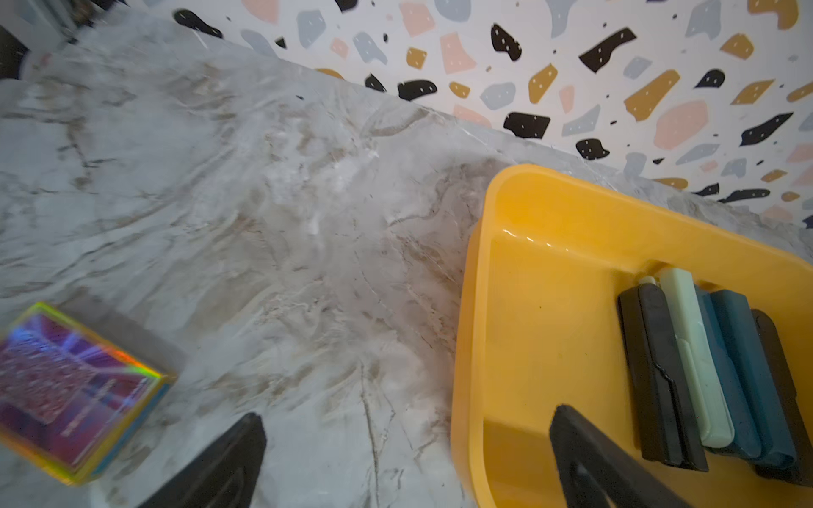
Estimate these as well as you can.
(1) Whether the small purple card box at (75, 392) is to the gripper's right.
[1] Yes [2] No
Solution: 2
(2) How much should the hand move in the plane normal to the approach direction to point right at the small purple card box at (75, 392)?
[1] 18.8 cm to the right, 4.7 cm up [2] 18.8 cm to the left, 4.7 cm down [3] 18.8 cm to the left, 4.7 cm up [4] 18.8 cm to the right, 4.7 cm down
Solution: 2
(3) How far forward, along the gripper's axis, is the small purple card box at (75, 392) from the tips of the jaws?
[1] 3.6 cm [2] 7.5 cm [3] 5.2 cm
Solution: 3
